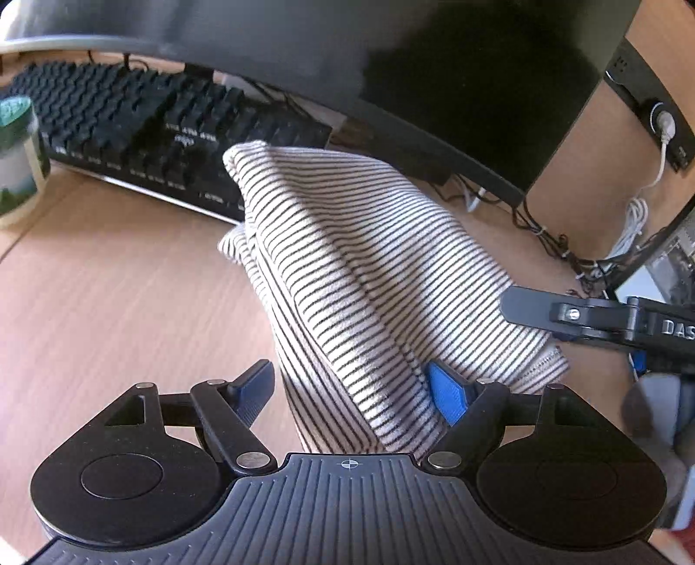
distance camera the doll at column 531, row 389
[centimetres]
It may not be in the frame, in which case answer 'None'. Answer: None
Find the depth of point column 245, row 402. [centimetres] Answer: ~11.2 cm
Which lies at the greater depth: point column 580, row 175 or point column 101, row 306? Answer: point column 580, row 175
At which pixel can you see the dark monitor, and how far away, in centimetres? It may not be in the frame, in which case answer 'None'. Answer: column 347, row 57, 21.2 cm
